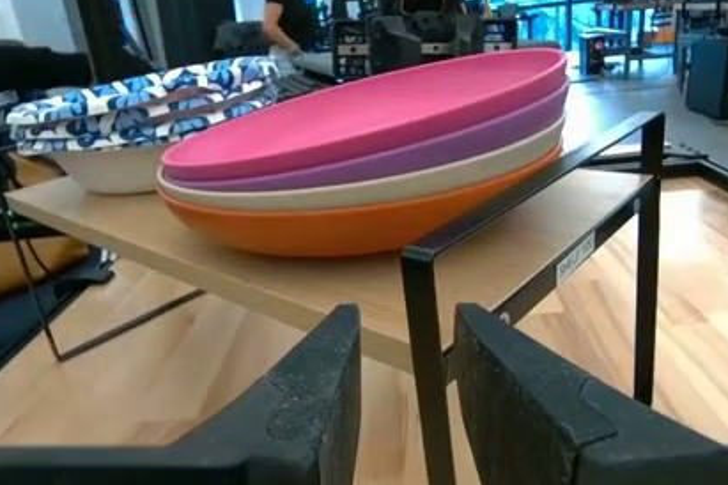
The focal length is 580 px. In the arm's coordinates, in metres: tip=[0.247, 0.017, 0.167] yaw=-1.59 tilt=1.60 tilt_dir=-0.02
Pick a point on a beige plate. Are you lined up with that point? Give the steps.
Beige plate: at (399, 186)
Going straight down, the gripper lands: below the image
Offset right in the image ≈ 0.002 m
Offset up in the image ≈ 0.094 m
Image right, in the arm's axes = (cos(yaw), sin(yaw)) = (cos(-1.59), sin(-1.59)) = (-0.019, -1.000)
Image up, in the arm's axes = (-sin(yaw), cos(yaw)) = (1.000, -0.019)
Move = offset right × image right + offset up × image up = 0.002 × (-0.019, -1.000) + 0.094 × (1.000, -0.019) = (0.094, -0.004) m
Target = tip + move = (0.247, 0.017) + (0.094, -0.004) = (0.341, 0.013) m
Distance to move = √(0.094² + (-0.004)²) = 0.094 m
Lined up (within 0.02 m)? 0.094 ≥ 0.02, so no
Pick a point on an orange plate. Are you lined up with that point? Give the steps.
Orange plate: at (326, 230)
Going straight down, the gripper lands: below the image
Offset right in the image ≈ -0.024 m
Offset up in the image ≈ 0.098 m
Image right, in the arm's axes = (cos(yaw), sin(yaw)) = (cos(-1.59), sin(-1.59)) = (-0.019, -1.000)
Image up, in the arm's axes = (-sin(yaw), cos(yaw)) = (1.000, -0.019)
Move = offset right × image right + offset up × image up = -0.024 × (-0.019, -1.000) + 0.098 × (1.000, -0.019) = (0.098, 0.022) m
Target = tip + move = (0.247, 0.017) + (0.098, 0.022) = (0.345, 0.039) m
Distance to move = √(0.098² + 0.022²) = 0.100 m
Lined up (within 0.02 m)? 0.100 ≥ 0.02, so no
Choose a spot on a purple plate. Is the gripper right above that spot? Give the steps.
Purple plate: at (452, 144)
Going straight down, the gripper lands: below the image
Offset right in the image ≈ 0.022 m
Offset up in the image ≈ 0.098 m
Image right, in the arm's axes = (cos(yaw), sin(yaw)) = (cos(-1.59), sin(-1.59)) = (-0.019, -1.000)
Image up, in the arm's axes = (-sin(yaw), cos(yaw)) = (1.000, -0.019)
Move = offset right × image right + offset up × image up = 0.022 × (-0.019, -1.000) + 0.098 × (1.000, -0.019) = (0.098, -0.024) m
Target = tip + move = (0.247, 0.017) + (0.098, -0.024) = (0.345, -0.007) m
Distance to move = √(0.098² + (-0.024)²) = 0.101 m
Lined up (within 0.02 m)? 0.101 ≥ 0.02, so no
